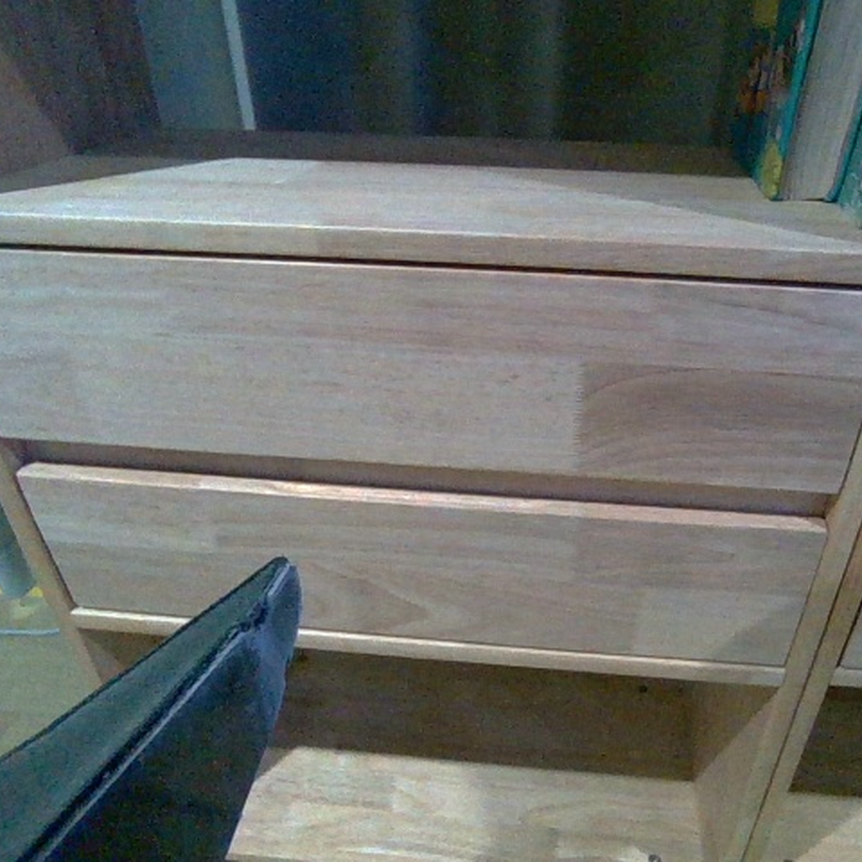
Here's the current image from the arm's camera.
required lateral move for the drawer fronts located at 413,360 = left
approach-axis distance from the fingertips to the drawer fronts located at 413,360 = 313 millimetres
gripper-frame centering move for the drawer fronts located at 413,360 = left 70 millimetres; down 101 millimetres
